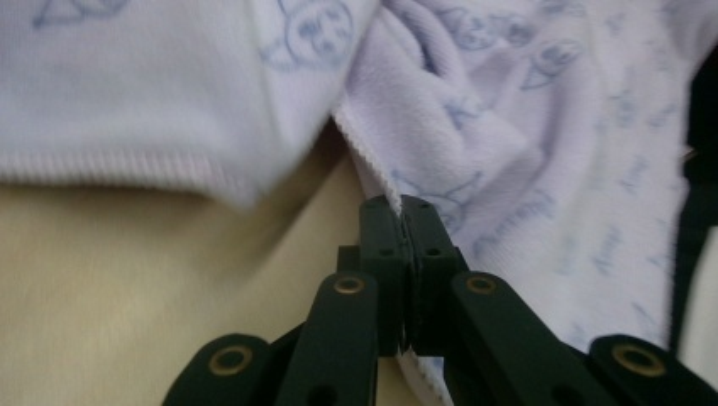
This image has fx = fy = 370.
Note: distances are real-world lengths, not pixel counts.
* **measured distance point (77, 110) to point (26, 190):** 0.9 in.
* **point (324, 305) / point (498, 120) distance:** 4.2 in.
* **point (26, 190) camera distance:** 3.5 in.
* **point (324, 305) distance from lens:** 2.5 in.
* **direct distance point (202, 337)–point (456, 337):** 2.4 in.
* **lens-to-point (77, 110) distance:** 3.6 in.
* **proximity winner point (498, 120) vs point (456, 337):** Point (456, 337).
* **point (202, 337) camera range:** 3.6 in.
